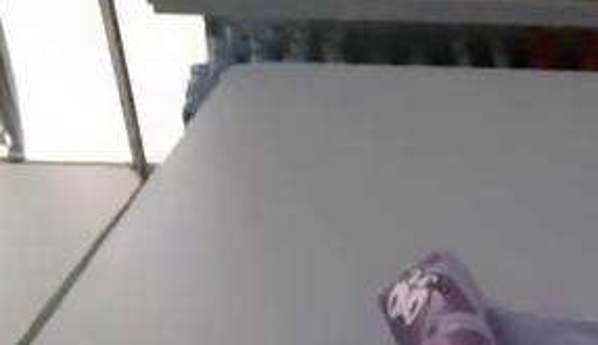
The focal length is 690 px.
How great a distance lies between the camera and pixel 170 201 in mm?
396

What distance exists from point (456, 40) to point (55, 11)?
1.073 metres

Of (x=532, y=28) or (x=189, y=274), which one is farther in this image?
(x=532, y=28)

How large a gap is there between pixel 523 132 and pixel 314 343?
0.239 m

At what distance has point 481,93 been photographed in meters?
0.512

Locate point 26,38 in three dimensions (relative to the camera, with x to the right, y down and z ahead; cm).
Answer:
(-66.5, -32.6, 191.8)

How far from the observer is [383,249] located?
341 millimetres

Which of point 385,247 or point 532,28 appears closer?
point 385,247

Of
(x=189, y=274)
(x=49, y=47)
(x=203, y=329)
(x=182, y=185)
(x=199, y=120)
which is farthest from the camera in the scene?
(x=49, y=47)

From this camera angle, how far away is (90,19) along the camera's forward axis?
1.859m

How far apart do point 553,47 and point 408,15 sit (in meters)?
0.289

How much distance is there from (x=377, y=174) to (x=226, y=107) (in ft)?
0.471

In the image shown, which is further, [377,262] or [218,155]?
[218,155]

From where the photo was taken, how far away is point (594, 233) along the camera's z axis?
0.341 metres

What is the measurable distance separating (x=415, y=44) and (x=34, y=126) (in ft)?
3.902

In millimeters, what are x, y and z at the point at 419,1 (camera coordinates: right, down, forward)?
(180, -252, 1031)

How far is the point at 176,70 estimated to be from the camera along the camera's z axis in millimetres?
1785

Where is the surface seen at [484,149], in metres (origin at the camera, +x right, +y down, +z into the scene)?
(0.118, -0.015, 0.430)

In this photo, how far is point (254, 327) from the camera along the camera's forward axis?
0.974 feet

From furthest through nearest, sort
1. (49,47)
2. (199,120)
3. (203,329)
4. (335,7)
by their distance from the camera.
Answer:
(49,47)
(335,7)
(199,120)
(203,329)

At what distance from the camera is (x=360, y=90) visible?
1.723 ft

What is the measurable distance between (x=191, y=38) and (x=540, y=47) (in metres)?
0.874

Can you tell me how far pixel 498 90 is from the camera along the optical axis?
0.514m
